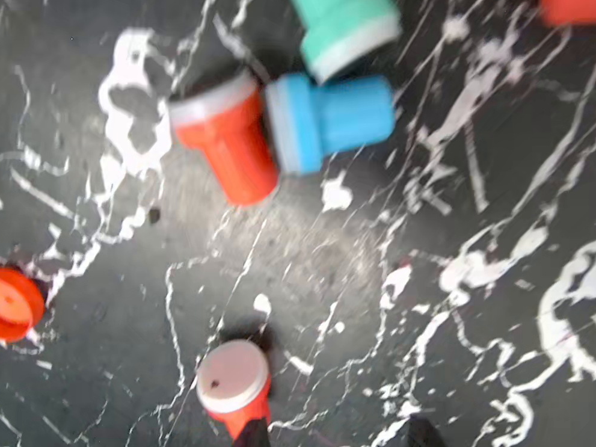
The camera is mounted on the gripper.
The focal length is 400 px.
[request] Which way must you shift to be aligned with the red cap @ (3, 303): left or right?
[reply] Left.
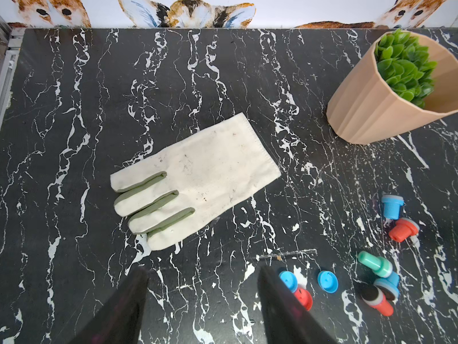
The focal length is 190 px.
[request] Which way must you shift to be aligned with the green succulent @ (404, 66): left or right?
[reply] Right.
